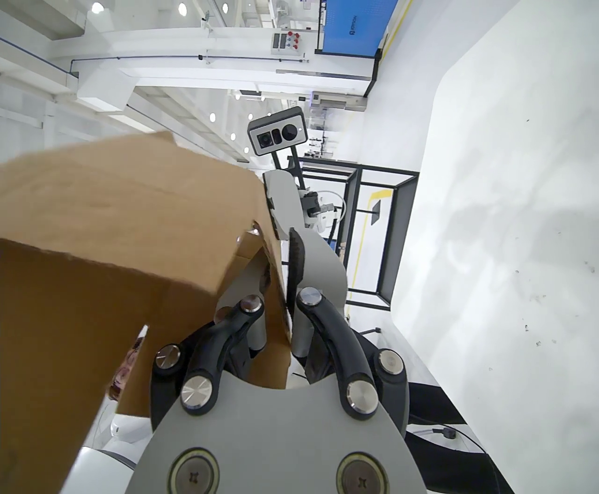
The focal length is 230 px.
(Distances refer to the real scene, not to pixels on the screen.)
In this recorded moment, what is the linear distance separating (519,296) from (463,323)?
112 mm

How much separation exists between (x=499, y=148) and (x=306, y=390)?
42.7 cm

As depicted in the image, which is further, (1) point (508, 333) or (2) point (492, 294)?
(2) point (492, 294)

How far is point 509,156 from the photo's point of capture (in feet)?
0.92

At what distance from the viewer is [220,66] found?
3.18 meters

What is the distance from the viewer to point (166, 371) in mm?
68

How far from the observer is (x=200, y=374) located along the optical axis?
0.06 metres

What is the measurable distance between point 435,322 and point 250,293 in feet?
1.48

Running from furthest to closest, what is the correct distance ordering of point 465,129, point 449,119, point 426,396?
point 426,396, point 449,119, point 465,129

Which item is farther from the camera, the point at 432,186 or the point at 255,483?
the point at 432,186

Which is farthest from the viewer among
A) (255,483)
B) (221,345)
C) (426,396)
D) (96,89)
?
(96,89)

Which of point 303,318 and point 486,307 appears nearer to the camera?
point 303,318

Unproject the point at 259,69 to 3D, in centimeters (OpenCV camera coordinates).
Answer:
(-39.5, -256.4, 329.2)

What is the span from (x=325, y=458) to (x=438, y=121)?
0.64m

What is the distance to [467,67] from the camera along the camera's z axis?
385 millimetres

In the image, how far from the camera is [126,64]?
2.92 metres

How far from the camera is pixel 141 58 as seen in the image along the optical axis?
2.93 meters

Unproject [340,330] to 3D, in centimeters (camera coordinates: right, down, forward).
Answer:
(1.8, 3.0, 7.4)

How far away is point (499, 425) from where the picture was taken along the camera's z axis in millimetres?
228

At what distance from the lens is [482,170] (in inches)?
13.14

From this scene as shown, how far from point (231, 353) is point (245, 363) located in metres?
0.01

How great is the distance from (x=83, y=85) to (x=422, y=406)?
445.4 centimetres

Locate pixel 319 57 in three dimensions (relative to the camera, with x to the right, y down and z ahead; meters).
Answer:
(0.530, -2.850, 3.389)
